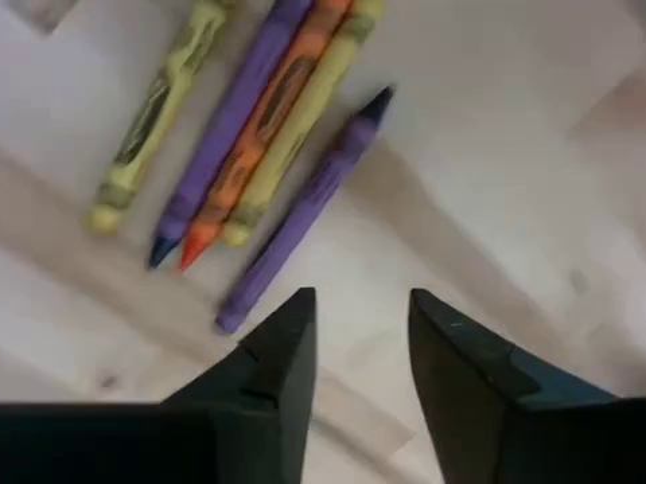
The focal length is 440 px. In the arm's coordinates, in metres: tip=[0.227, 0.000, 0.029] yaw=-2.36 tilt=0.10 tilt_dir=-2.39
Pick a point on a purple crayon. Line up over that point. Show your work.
Purple crayon: pixel (357, 135)
Going straight down, the gripper lands at: (349, 251)
Error right in the image ≈ 0.001 m
Error up in the image ≈ 0.039 m
Image right, in the arm's axes = (cos(yaw), sin(yaw)) = (cos(-2.36), sin(-2.36)) = (-0.710, -0.704)
Image up, in the arm's axes = (-sin(yaw), cos(yaw)) = (0.704, -0.710)
Move = error right × image right + error up × image up = 0.001 × (-0.710, -0.704) + 0.039 × (0.704, -0.710) = (0.027, -0.028) m
Goal = tip + move = (0.227, 0.000) + (0.027, -0.028) = (0.254, -0.028) m
Distance to move = √(0.027² + (-0.028)²) = 0.039 m
Lined up to begin with (within 0.02 m)? 0.039 ≥ 0.02, so no
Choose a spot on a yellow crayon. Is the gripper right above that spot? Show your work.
Yellow crayon: pixel (172, 85)
Going straight down, the gripper lands at: (349, 251)
Error right in the image ≈ -0.050 m
Error up in the image ≈ 0.054 m
Image right, in the arm's axes = (cos(yaw), sin(yaw)) = (cos(-2.36), sin(-2.36)) = (-0.710, -0.704)
Image up, in the arm's axes = (-sin(yaw), cos(yaw)) = (0.704, -0.710)
Move = error right × image right + error up × image up = -0.050 × (-0.710, -0.704) + 0.054 × (0.704, -0.710) = (0.074, -0.003) m
Goal = tip + move = (0.227, 0.000) + (0.074, -0.003) = (0.301, -0.003) m
Distance to move = √(0.074² + (-0.003)²) = 0.074 m
Lined up (within 0.02 m)? 0.074 ≥ 0.02, so no
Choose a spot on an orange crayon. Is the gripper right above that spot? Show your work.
Orange crayon: pixel (211, 223)
Going straight down, the gripper lands at: (349, 251)
Error right in the image ≈ -0.042 m
Error up in the image ≈ 0.015 m
Image right, in the arm's axes = (cos(yaw), sin(yaw)) = (cos(-2.36), sin(-2.36)) = (-0.710, -0.704)
Image up, in the arm's axes = (-sin(yaw), cos(yaw)) = (0.704, -0.710)
Move = error right × image right + error up × image up = -0.042 × (-0.710, -0.704) + 0.015 × (0.704, -0.710) = (0.040, 0.019) m
Goal = tip + move = (0.227, 0.000) + (0.040, 0.019) = (0.267, 0.019) m
Distance to move = √(0.040² + 0.019²) = 0.044 m
Lined up (within 0.02 m)? 0.044 ≥ 0.02, so no
